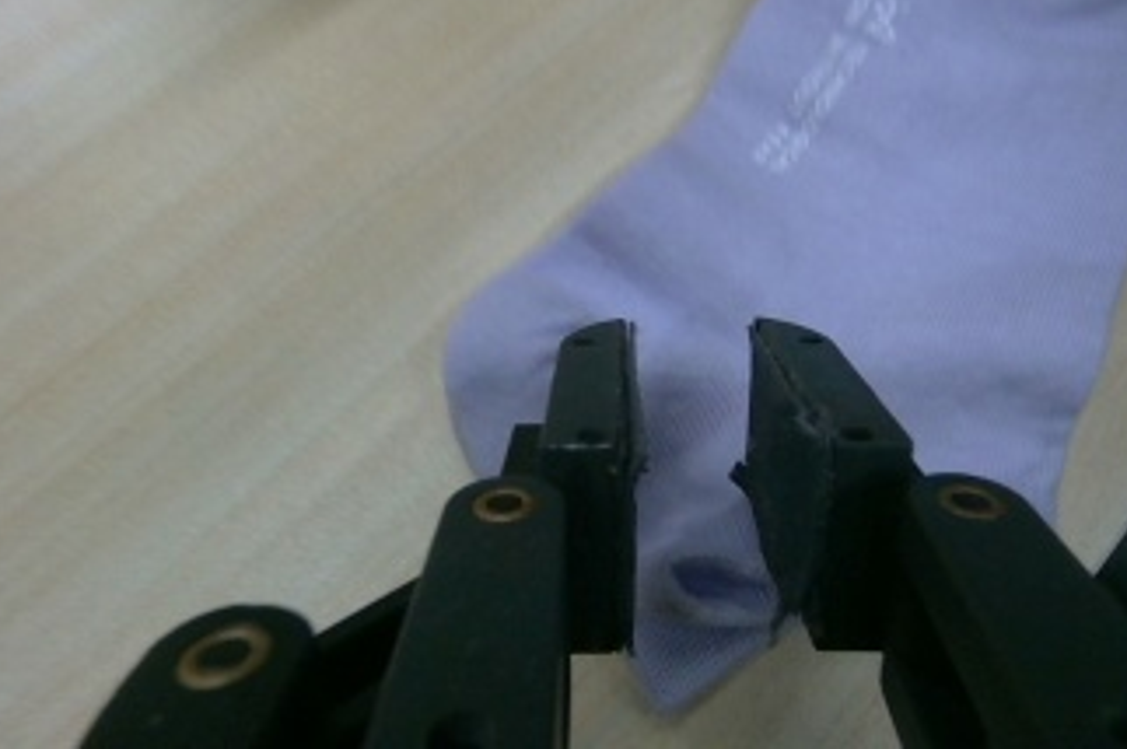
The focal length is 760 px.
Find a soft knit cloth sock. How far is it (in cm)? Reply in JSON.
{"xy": [890, 197], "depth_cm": 14.4}
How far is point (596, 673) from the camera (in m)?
0.101
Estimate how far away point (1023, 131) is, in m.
0.150
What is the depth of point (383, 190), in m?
0.143
